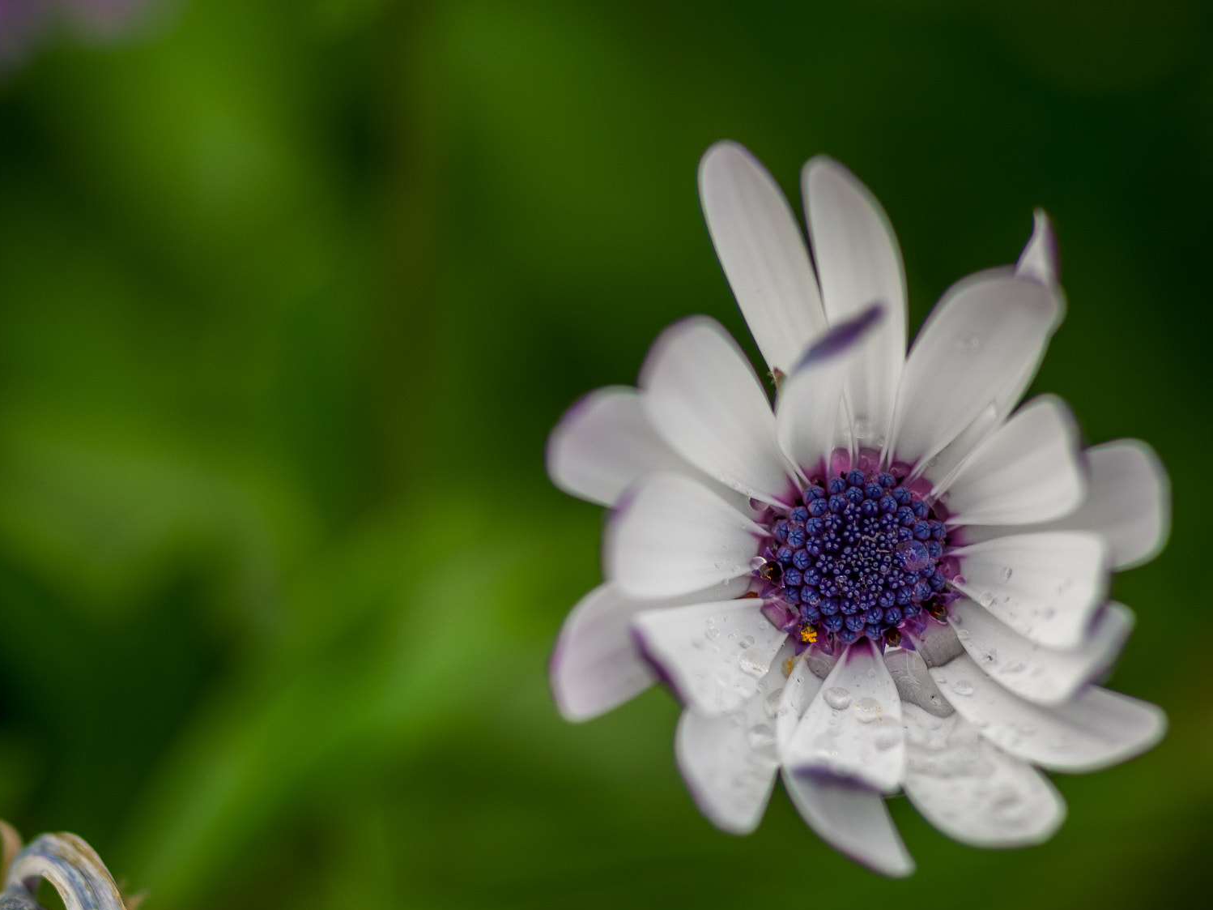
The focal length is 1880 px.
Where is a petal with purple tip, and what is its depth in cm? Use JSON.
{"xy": [857, 284], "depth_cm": 12.2}
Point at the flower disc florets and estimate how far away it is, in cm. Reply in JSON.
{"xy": [860, 559], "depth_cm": 13.2}
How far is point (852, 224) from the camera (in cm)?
12.0
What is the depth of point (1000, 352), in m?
0.123
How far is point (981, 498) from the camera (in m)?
0.129
